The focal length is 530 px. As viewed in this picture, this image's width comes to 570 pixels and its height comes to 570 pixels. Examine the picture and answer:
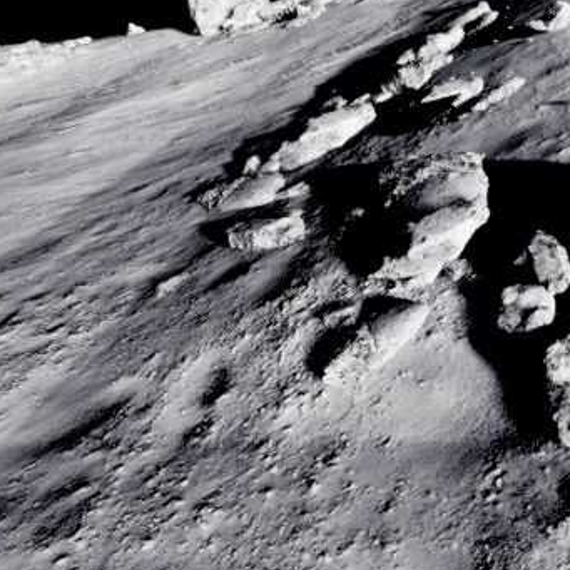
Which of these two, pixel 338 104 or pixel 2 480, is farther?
pixel 338 104

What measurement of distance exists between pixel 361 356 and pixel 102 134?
15.5m

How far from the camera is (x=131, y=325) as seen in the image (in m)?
6.88

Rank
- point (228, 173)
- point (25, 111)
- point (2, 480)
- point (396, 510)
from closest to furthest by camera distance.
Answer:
point (396, 510) < point (2, 480) < point (228, 173) < point (25, 111)

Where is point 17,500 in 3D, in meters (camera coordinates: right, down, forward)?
(-2.23, 1.83, 4.90)

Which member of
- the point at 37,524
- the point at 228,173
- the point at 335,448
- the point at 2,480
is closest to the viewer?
the point at 335,448

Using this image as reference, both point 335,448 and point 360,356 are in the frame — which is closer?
point 335,448

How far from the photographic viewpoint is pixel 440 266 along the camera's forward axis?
5114mm

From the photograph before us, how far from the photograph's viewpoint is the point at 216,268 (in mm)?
7277

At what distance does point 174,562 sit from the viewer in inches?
149

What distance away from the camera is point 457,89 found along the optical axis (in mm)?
8453

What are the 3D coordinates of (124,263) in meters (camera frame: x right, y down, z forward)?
(-2.37, -0.33, 8.52)

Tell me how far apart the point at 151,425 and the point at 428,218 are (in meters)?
3.36

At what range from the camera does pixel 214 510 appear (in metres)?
4.07

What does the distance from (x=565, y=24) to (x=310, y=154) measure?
5485 millimetres

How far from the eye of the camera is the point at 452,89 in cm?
851

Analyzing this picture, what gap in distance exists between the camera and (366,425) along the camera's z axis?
427 cm

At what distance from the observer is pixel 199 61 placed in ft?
80.6

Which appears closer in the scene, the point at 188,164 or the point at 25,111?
the point at 188,164

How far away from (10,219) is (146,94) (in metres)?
10.9

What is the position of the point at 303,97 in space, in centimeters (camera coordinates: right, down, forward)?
(58, -516, 1481)

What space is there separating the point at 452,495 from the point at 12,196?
1310 centimetres

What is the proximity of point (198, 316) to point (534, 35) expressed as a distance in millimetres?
8436
